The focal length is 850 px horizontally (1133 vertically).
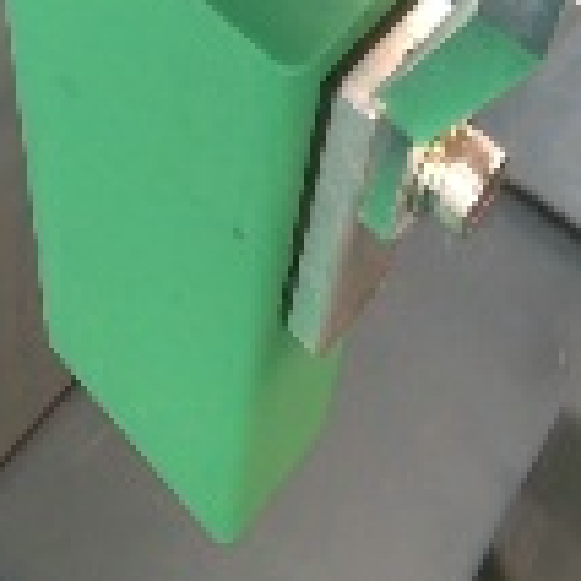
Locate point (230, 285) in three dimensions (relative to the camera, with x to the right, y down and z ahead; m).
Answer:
(-0.010, -0.001, 0.136)

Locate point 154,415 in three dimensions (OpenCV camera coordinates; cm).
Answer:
(-2.9, 2.0, 17.8)

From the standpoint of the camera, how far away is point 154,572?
420 mm

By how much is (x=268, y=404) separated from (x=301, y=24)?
0.064 m

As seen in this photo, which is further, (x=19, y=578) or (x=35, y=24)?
(x=19, y=578)

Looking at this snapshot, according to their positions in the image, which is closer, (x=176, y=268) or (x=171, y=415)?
(x=176, y=268)

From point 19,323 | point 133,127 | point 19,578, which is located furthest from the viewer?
point 19,323

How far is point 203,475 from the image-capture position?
175mm

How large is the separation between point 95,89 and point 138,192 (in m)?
0.015

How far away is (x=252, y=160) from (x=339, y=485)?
355 millimetres

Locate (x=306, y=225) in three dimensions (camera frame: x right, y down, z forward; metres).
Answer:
(0.002, -0.007, 0.128)

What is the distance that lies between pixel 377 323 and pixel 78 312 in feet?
1.141

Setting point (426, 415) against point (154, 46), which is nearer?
point (154, 46)

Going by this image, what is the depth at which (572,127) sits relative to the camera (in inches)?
22.10

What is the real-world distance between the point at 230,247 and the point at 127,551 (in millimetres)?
318

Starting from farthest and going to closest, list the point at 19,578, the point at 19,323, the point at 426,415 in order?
the point at 426,415, the point at 19,323, the point at 19,578

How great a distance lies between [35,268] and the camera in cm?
44.0

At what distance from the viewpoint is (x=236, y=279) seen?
0.135 metres

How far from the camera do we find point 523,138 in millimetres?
570

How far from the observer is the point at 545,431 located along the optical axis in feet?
1.626

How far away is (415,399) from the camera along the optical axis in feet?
1.617

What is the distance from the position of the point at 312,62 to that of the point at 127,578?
1.127 ft

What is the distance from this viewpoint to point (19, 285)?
1.422ft
